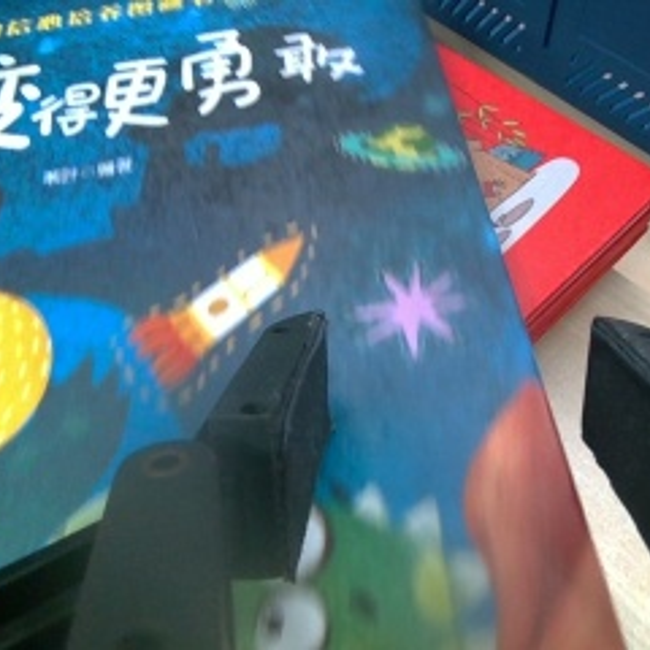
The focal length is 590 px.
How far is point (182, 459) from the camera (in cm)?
6.4
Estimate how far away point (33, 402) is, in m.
0.098
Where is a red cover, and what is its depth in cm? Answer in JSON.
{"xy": [572, 190], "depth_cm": 14.5}
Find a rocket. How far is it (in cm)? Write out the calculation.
Pixel: (177, 337)
Edges: (148, 359), (287, 276)
Span in the image = sqrt((287 - 148)^2 + (359 - 276)^2) = 162 px
True span: about 2.9 cm
Depth = focal length * true span / span in the image = 590 * 2.9 / 162 = 10.6 cm
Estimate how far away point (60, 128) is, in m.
0.153
